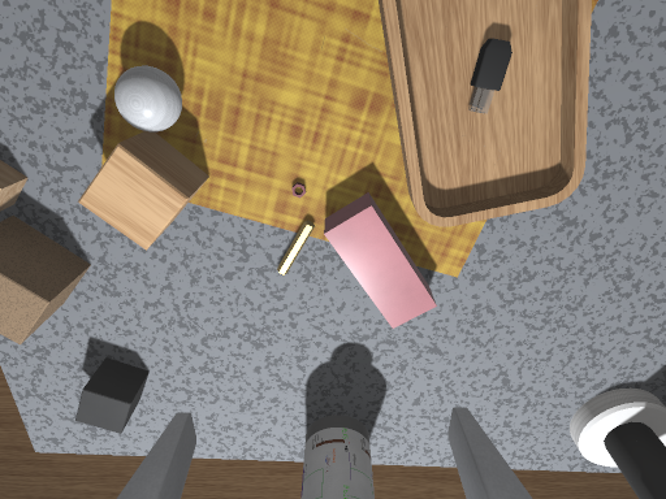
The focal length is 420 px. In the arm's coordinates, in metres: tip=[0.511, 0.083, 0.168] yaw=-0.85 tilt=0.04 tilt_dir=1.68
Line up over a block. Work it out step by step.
Block: at (379, 260)
Where the gripper would land: (330, 200)
Gap right in the image ≈ 0.037 m
Gap up in the image ≈ -0.037 m
Image right, in the arm's axes = (cos(yaw), sin(yaw)) = (cos(-0.85), sin(-0.85)) = (0.660, -0.751)
Image up, in the arm's axes = (-sin(yaw), cos(yaw)) = (0.751, 0.660)
Move = gap right × image right + gap up × image up = 0.037 × (0.660, -0.751) + (-0.037) × (0.751, 0.660) = (-0.003, -0.052) m
New position = tip + move = (0.511, 0.083) + (-0.003, -0.052) = (0.508, 0.031) m
Length of the move = √((-0.003)² + (-0.052)²) = 0.052 m
Lined up before the move (within 0.02 m)? 0.052 ≥ 0.02, so no
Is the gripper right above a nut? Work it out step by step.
Nut: at (298, 194)
Where the gripper would land: (330, 200)
Gap right in the image ≈ -0.024 m
Gap up in the image ≈ 0.005 m
Image right, in the arm's axes = (cos(yaw), sin(yaw)) = (cos(-0.85), sin(-0.85)) = (0.660, -0.751)
Image up, in the arm's axes = (-sin(yaw), cos(yaw)) = (0.751, 0.660)
Move = gap right × image right + gap up × image up = -0.024 × (0.660, -0.751) + 0.005 × (0.751, 0.660) = (-0.012, 0.021) m
New position = tip + move = (0.511, 0.083) + (-0.012, 0.021) = (0.499, 0.104) m
Length of the move = √((-0.012)² + 0.021²) = 0.024 m
Lined up (within 0.02 m)? 0.024 ≥ 0.02, so no
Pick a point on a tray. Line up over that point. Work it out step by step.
Tray: at (519, 118)
Where the gripper would land: (330, 200)
Gap right in the image ≈ 0.130 m
Gap up in the image ≈ 0.062 m
Image right, in the arm's axes = (cos(yaw), sin(yaw)) = (cos(-0.85), sin(-0.85)) = (0.660, -0.751)
Image up, in the arm's axes = (-sin(yaw), cos(yaw)) = (0.751, 0.660)
Move = gap right × image right + gap up × image up = 0.130 × (0.660, -0.751) + 0.062 × (0.751, 0.660) = (0.132, -0.057) m
New position = tip + move = (0.511, 0.083) + (0.132, -0.057) = (0.643, 0.026) m
Length of the move = √(0.132² + (-0.057)²) = 0.144 m
Lined up before the move (within 0.02 m)? 0.144 ≥ 0.02, so no
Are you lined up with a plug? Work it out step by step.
Plug: at (489, 73)
Where the gripper would land: (330, 200)
Gap right in the image ≈ 0.101 m
Gap up in the image ≈ 0.091 m
Image right, in the arm's axes = (cos(yaw), sin(yaw)) = (cos(-0.85), sin(-0.85)) = (0.660, -0.751)
Image up, in the arm's axes = (-sin(yaw), cos(yaw)) = (0.751, 0.660)
Move = gap right × image right + gap up × image up = 0.101 × (0.660, -0.751) + 0.091 × (0.751, 0.660) = (0.135, -0.016) m
New position = tip + move = (0.511, 0.083) + (0.135, -0.016) = (0.646, 0.067) m
Length of the move = √(0.135² + (-0.016)²) = 0.136 m
Lined up (within 0.02 m)? 0.136 ≥ 0.02, so no
